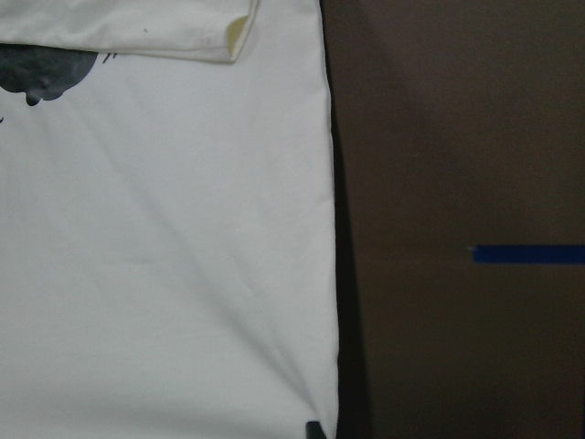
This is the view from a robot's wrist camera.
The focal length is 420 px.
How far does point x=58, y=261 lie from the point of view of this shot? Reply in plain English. I'd say 0.344 meters.
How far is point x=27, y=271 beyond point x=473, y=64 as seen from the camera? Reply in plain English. Looks like 0.145 meters.
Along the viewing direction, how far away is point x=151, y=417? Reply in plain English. 0.291 meters from the camera.
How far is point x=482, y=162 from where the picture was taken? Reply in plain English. Around 0.217 meters.
